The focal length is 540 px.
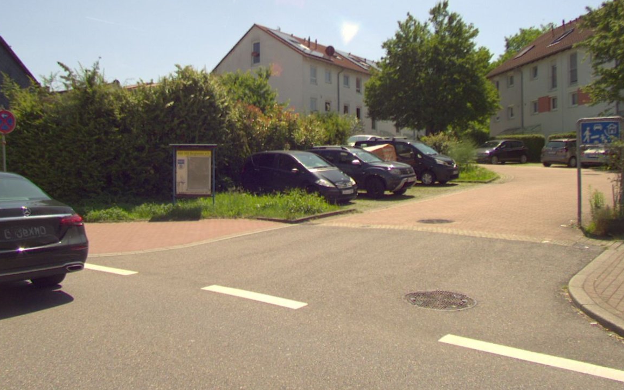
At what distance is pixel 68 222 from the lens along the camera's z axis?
499 centimetres

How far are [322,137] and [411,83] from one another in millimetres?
20989

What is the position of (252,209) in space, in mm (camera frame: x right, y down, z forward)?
(-1492, 357, 13479)

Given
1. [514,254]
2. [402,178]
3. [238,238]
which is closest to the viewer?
[514,254]

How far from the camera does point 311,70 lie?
47.0m

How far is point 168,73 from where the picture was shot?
15.0 meters

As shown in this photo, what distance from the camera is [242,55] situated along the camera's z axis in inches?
1926

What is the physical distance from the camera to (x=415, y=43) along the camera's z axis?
40.8 m

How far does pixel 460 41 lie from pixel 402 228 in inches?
1392

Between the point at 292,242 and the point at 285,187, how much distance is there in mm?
6432

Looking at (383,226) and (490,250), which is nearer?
(490,250)

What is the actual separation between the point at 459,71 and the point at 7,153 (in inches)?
1272

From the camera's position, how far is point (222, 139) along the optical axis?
54.1 ft

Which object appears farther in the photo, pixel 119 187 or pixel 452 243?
pixel 119 187

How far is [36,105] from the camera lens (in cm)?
1410

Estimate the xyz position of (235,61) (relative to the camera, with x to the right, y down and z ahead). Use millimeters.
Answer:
(-7153, -12142, 49348)

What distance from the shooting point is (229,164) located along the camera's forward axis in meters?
18.7

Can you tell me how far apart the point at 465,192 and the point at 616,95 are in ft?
51.9

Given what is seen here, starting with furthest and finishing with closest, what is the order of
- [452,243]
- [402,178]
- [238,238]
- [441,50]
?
[441,50] > [402,178] > [238,238] > [452,243]

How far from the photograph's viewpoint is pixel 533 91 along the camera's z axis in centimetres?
4484

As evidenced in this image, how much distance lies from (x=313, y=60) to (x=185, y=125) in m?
31.6

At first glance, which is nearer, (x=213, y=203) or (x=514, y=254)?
(x=514, y=254)

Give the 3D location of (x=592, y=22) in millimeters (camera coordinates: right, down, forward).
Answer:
(15328, -9251, 30887)
